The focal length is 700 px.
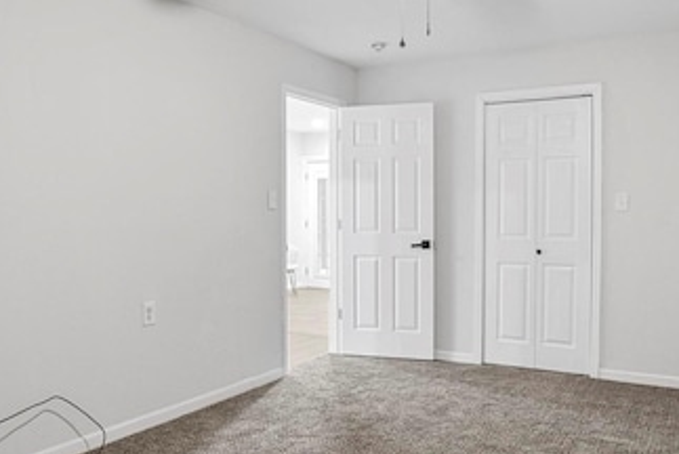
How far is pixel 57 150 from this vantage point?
128 inches

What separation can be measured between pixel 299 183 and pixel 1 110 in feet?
24.5

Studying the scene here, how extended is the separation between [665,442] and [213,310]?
2.53 metres

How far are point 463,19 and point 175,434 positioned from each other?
2.88 m

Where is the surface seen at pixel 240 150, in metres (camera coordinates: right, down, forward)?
(-0.61, -0.48, 4.38)

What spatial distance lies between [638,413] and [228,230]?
8.54ft

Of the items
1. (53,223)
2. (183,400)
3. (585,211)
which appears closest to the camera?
(53,223)

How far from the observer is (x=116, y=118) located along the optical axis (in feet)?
11.6

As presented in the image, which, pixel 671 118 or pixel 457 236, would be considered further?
pixel 457 236

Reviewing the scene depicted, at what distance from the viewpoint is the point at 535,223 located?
16.3 feet

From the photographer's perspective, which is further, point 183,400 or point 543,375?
point 543,375

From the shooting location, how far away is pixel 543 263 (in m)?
4.94

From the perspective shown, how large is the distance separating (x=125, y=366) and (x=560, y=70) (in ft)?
11.2

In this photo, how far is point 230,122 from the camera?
429cm

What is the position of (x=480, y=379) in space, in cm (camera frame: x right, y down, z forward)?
(95, 102, 469)

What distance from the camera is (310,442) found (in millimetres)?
3465

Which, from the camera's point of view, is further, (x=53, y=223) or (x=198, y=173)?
(x=198, y=173)

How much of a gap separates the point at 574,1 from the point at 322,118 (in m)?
5.65

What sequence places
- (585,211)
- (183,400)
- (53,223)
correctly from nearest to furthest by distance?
(53,223), (183,400), (585,211)

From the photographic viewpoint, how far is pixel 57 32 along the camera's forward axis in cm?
322

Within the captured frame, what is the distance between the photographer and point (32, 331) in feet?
10.3

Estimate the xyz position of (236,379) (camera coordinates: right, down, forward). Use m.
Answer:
(-0.63, 0.94, 4.36)

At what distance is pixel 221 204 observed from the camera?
4238mm
